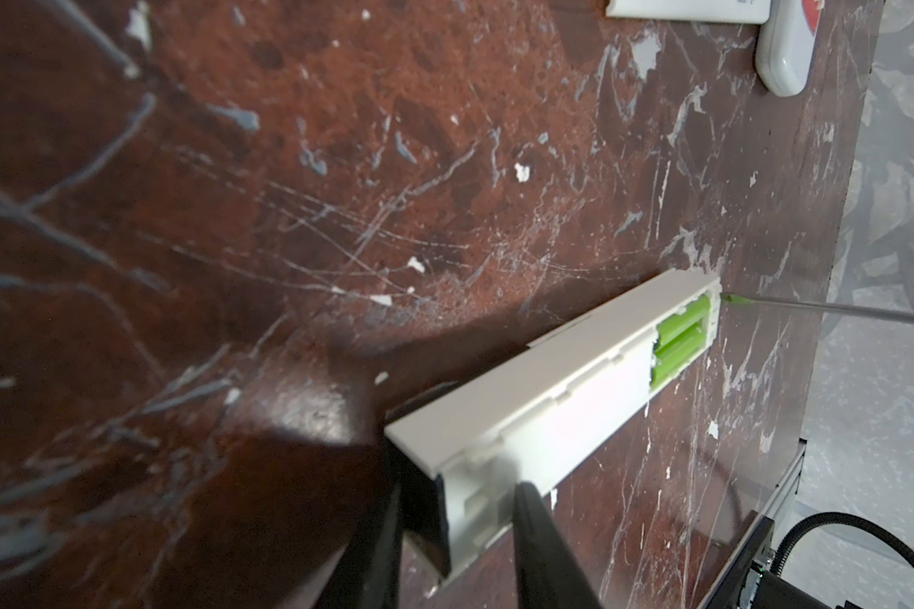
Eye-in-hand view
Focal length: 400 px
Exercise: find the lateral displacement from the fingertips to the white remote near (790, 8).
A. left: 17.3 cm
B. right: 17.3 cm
B
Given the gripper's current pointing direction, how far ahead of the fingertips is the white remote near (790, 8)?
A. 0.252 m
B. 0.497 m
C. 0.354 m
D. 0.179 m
D
